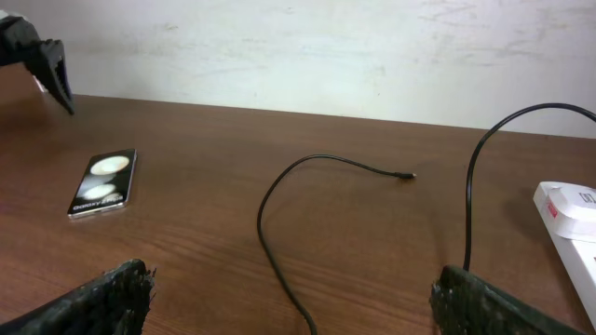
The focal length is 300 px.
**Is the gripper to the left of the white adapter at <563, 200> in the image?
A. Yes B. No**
A. Yes

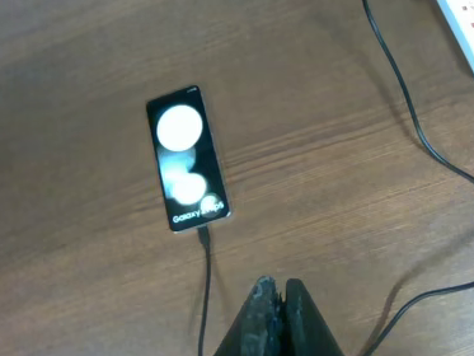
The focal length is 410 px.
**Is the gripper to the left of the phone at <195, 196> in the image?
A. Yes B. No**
B. No

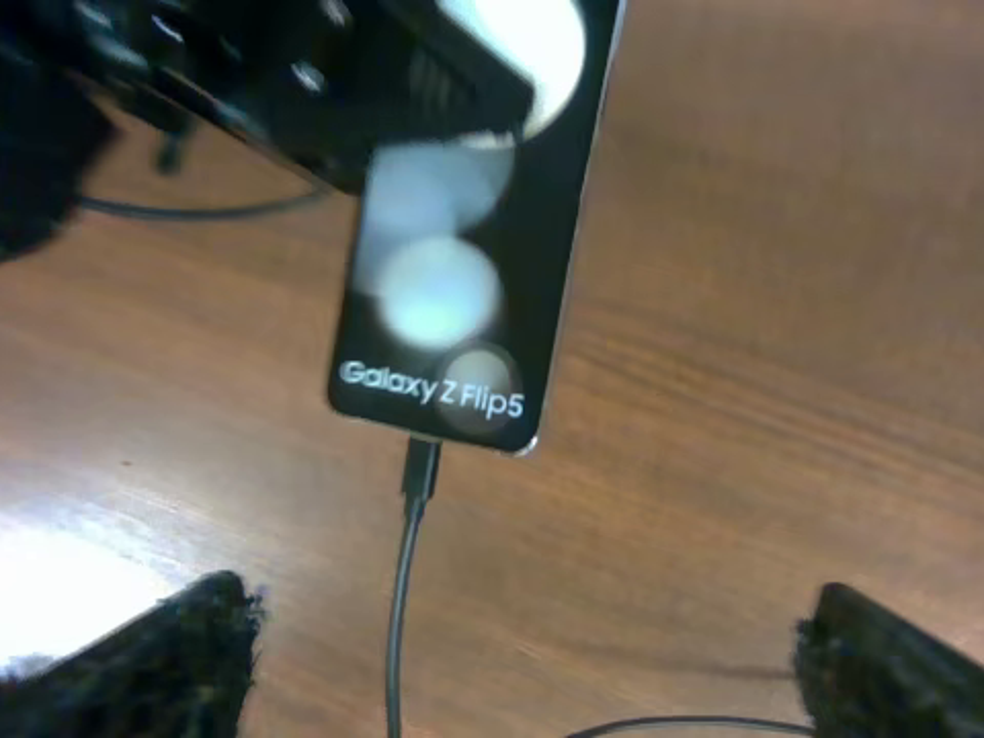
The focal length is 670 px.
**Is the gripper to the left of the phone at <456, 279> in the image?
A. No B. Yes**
A. No

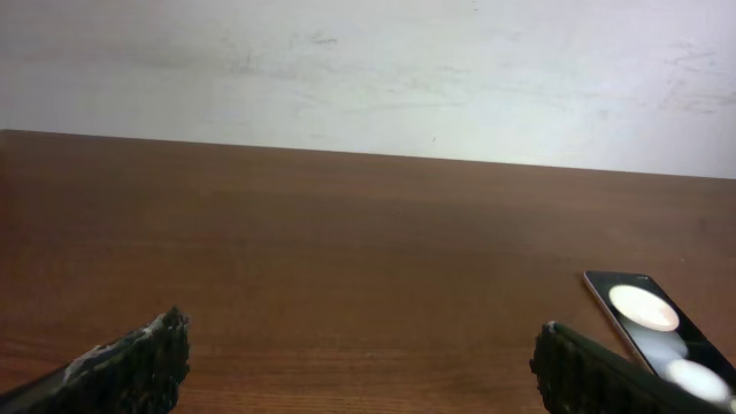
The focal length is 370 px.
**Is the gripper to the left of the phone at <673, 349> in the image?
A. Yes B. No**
A. Yes

